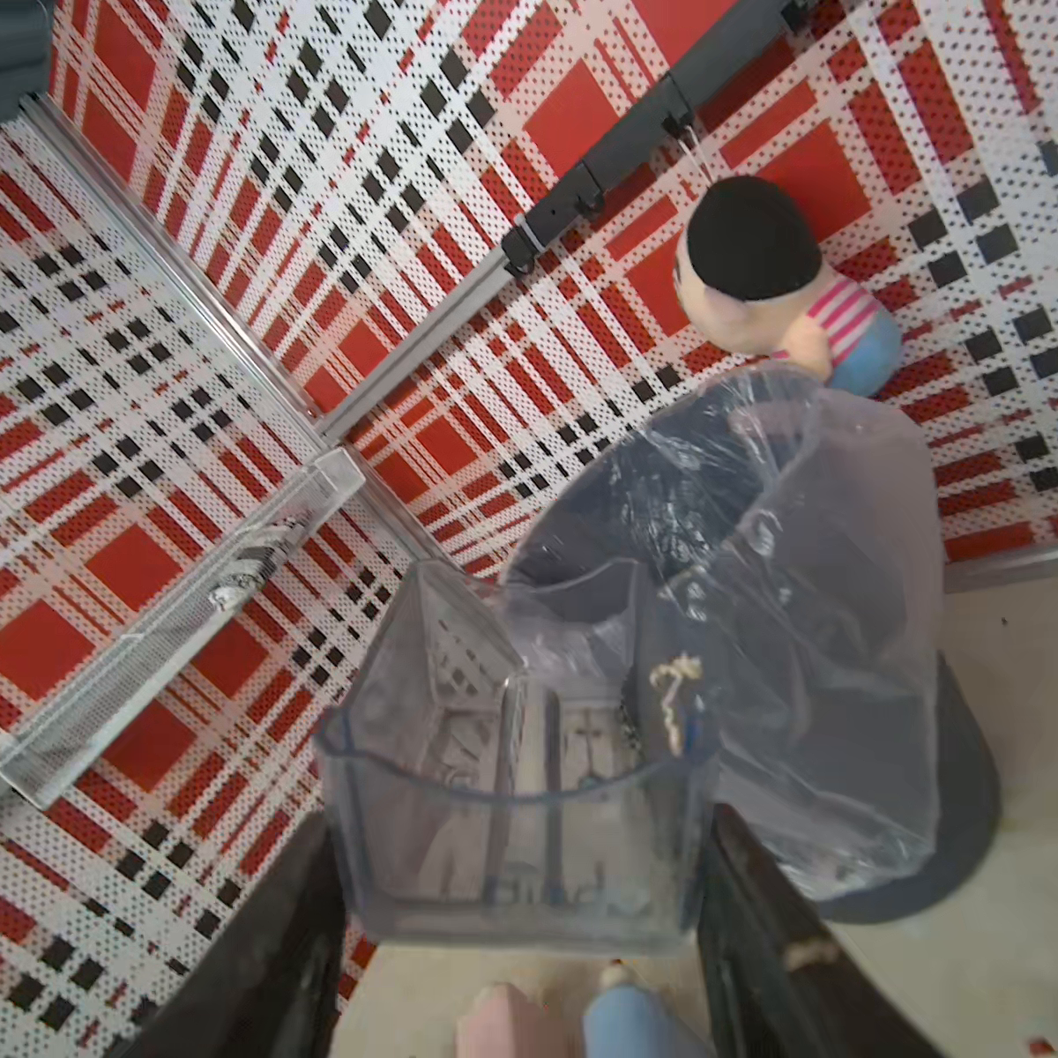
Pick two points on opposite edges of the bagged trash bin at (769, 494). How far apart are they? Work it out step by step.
True size ≈ 26.2 cm
Edges: (640, 429), (935, 738)
Size in pixels = √((935 − 640)² + (738 − 429)²) = 427 px
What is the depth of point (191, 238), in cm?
77.2
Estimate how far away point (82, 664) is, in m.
0.624
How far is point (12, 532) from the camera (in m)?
0.620
